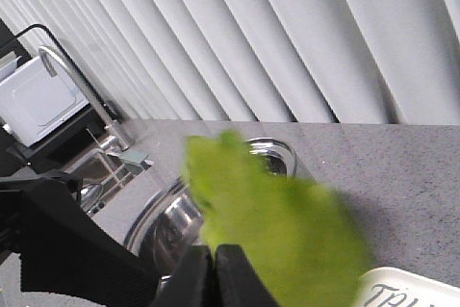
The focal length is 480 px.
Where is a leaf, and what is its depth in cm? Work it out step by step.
Position in the image: (295, 231)
Edges: (187, 144), (355, 294)
Span in pixels = sqrt((355 - 187)^2 + (294 - 144)^2) = 225 px
True span ≈ 7.9 cm
Distance = focal length * true span / span in pixels = 480 * 7.9 / 225 = 16.9 cm
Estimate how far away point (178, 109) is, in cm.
127.3
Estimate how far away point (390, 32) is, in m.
0.620
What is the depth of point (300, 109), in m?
0.901
